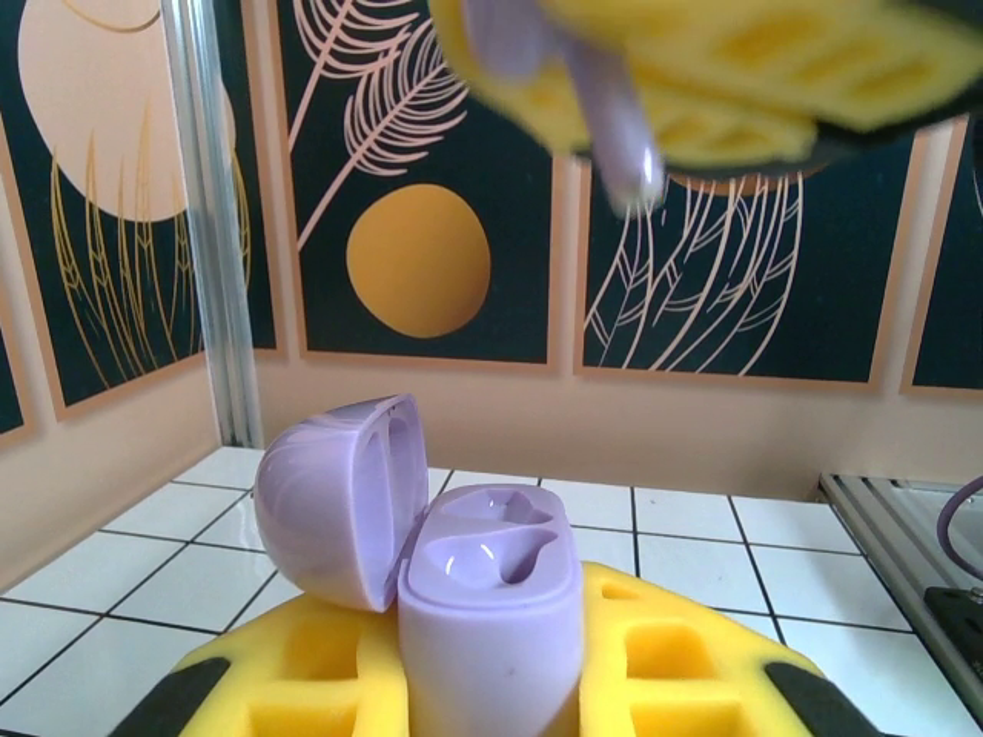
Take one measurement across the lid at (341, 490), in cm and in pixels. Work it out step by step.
Real size ≈ 2.4 cm
Endpoints: (337, 409), (347, 605)
Apparent size = sqrt((347 - 337)^2 + (605 - 409)^2) = 196 px
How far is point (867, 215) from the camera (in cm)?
60.8
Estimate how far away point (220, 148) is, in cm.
71.1
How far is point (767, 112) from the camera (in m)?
0.08
